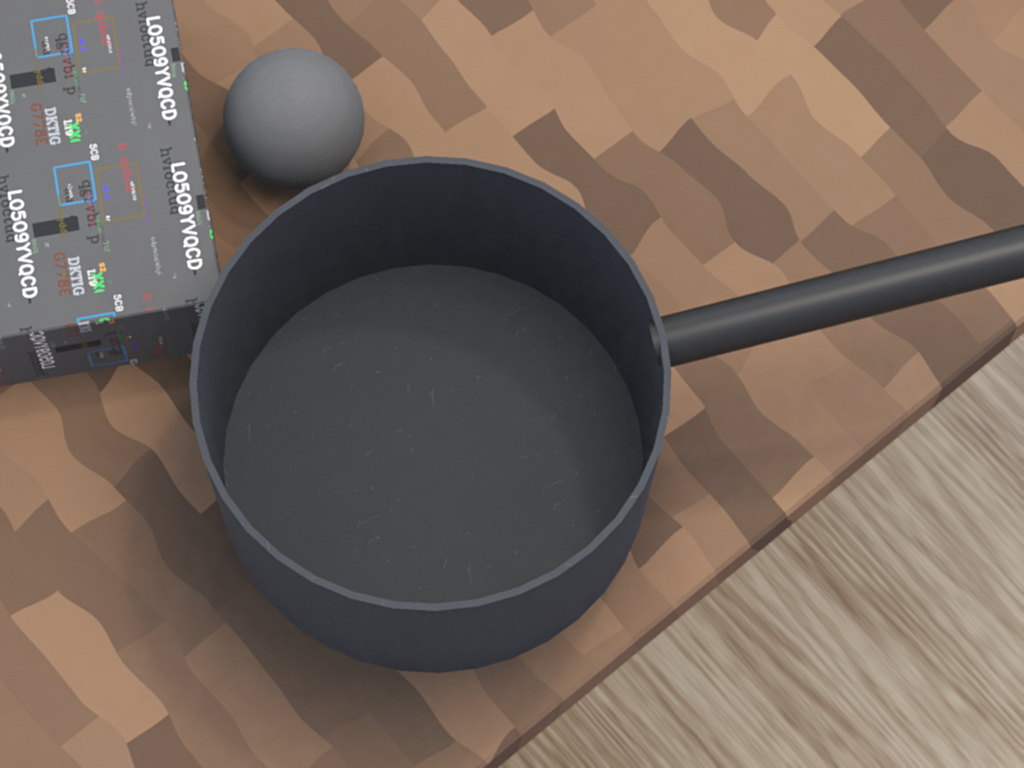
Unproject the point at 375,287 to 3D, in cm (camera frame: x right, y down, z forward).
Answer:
(-6.2, -4.4, 144.7)

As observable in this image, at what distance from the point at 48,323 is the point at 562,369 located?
0.762 ft

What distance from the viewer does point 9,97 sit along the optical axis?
1.41m

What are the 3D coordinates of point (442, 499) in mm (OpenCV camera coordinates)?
(-31, 52, 1414)

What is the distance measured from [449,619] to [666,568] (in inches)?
5.73

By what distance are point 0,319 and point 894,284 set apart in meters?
0.39

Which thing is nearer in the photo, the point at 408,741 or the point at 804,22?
the point at 408,741

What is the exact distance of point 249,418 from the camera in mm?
1426

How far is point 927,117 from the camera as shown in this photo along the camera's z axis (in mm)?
1483

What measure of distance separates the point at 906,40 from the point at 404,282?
0.27 metres

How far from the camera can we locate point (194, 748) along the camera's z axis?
1.38m

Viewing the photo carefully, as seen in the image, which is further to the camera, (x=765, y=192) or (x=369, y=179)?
(x=765, y=192)

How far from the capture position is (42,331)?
1379 mm

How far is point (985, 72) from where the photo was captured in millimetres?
1491

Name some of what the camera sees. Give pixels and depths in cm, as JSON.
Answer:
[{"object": "ball", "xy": [293, 118], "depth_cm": 141.2}]

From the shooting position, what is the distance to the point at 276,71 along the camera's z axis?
1419 millimetres

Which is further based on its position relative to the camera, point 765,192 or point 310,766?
point 765,192

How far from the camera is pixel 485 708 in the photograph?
1387mm
